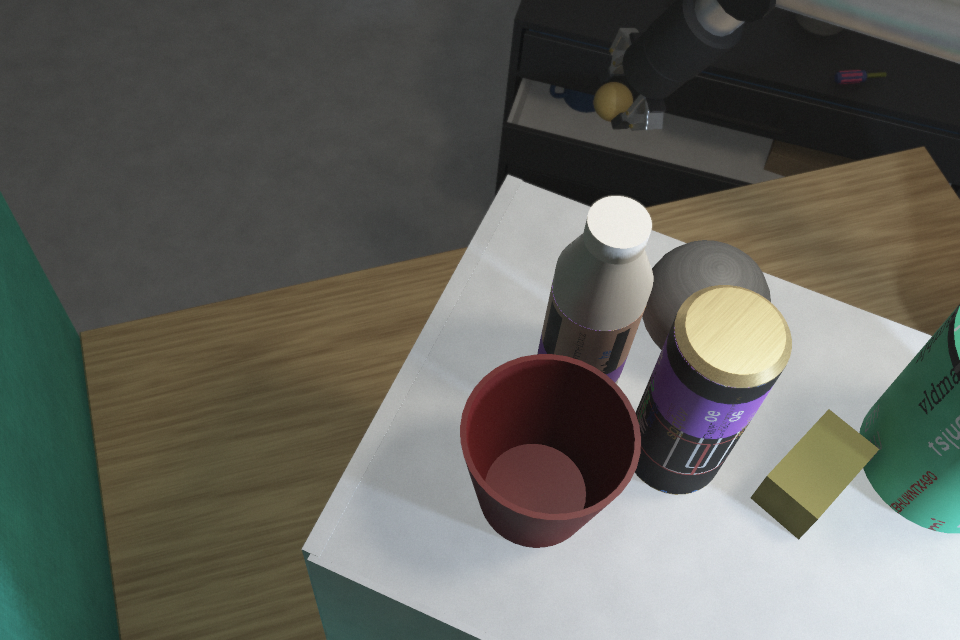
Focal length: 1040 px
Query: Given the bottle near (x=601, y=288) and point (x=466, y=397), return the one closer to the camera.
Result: bottle near (x=601, y=288)
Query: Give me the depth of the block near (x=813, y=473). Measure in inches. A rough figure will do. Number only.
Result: 21
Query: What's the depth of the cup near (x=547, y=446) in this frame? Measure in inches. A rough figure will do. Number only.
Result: 22
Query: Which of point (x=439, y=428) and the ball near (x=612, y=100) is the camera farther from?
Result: ball near (x=612, y=100)
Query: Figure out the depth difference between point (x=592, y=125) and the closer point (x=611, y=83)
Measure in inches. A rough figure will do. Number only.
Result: 32
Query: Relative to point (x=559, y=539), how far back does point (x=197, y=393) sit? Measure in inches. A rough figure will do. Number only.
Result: 20
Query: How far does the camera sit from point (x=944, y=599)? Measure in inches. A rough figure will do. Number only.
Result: 21
